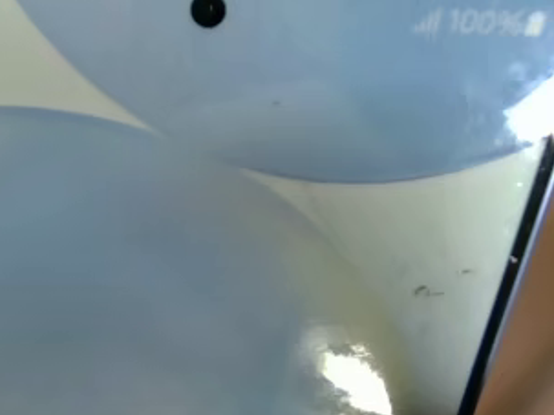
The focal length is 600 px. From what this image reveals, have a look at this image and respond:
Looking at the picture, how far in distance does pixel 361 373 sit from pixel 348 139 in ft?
0.10

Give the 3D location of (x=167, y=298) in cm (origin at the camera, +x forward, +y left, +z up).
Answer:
(7.1, 1.3, -1.1)

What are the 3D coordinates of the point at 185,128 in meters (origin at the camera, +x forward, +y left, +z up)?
(0.062, 0.010, 0.008)

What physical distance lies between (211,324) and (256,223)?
0.01m

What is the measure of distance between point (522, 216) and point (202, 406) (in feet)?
0.15

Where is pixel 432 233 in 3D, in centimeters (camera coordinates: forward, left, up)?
(6.9, -1.7, -0.3)

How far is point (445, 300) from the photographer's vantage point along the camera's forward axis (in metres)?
0.07

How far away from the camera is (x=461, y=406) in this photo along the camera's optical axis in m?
0.08

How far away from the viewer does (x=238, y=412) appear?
0.08 m

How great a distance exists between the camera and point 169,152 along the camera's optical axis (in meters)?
0.06

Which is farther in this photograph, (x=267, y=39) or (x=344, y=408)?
(x=344, y=408)

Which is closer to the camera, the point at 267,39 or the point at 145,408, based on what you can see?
the point at 267,39

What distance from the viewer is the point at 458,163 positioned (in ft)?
0.21

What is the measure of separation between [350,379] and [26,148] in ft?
0.16

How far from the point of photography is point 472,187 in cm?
6.7

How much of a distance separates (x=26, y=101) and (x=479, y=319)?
2.28 inches

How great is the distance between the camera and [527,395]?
0.41 metres

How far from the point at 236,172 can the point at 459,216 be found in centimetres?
2.5

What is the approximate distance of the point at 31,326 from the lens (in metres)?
0.07

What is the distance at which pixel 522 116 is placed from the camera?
2.52 inches
